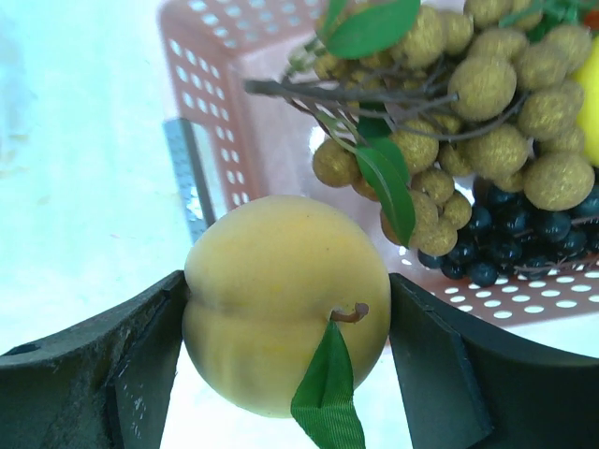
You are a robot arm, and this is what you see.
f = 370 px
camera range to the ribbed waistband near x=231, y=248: Not in this picture.
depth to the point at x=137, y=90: 282 millimeters.
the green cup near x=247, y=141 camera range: Not found.
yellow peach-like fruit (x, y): x=281, y=290
